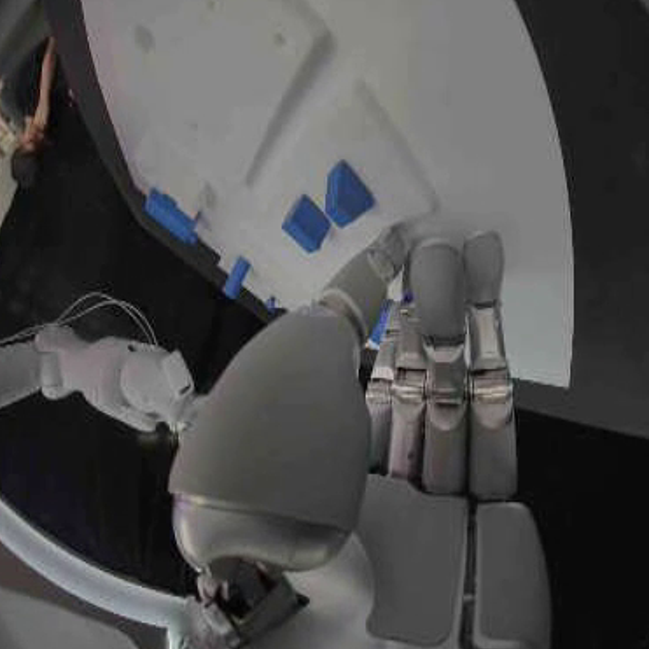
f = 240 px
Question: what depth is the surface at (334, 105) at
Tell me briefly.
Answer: Looking through the camera, the surface at (334, 105) is about 2.9 inches away.

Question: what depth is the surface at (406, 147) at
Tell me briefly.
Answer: Looking through the camera, the surface at (406, 147) is about 3.1 inches away.

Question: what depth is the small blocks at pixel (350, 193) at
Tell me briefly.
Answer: Looking through the camera, the small blocks at pixel (350, 193) is about 3.6 inches away.

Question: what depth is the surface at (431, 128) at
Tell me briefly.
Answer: Looking through the camera, the surface at (431, 128) is about 2.7 inches away.

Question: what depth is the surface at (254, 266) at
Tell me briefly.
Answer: Looking through the camera, the surface at (254, 266) is about 10.1 inches away.

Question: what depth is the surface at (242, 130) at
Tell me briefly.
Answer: Looking through the camera, the surface at (242, 130) is about 4.0 inches away.

